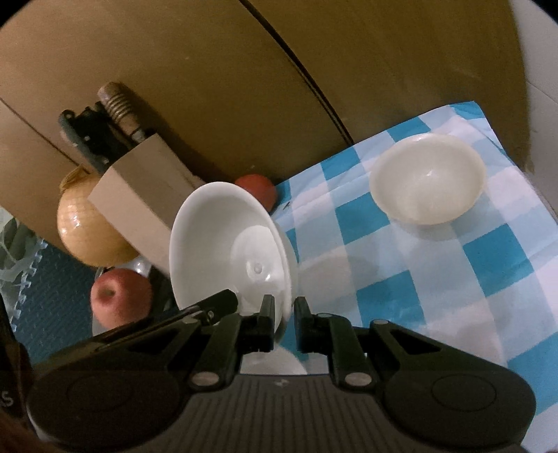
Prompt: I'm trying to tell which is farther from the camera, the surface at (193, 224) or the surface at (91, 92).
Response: The surface at (91, 92)

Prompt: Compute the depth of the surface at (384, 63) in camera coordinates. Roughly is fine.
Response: About 250 mm

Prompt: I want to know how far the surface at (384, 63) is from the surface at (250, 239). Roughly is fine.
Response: About 277 mm

